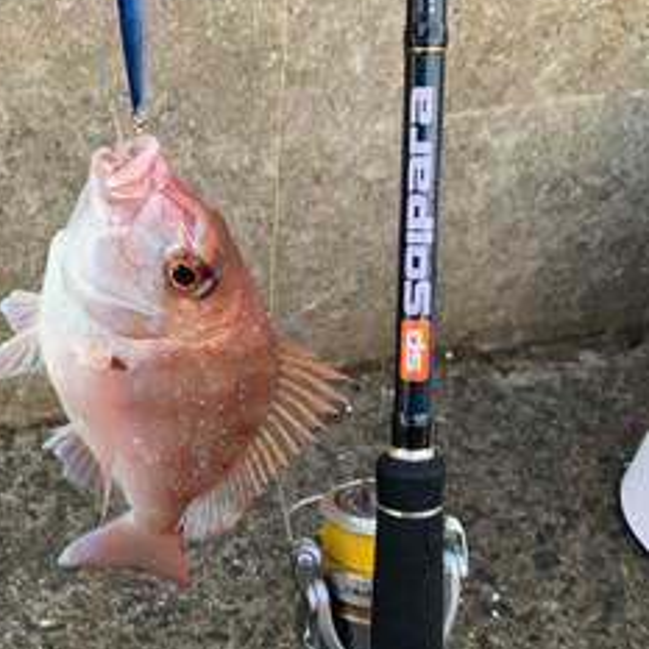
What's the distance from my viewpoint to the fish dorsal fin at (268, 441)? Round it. 18 in
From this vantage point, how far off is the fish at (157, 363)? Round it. 16 in
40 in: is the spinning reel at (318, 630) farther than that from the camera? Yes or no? no
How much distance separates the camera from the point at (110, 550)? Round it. 19 in
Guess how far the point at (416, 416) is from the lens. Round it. 15 in
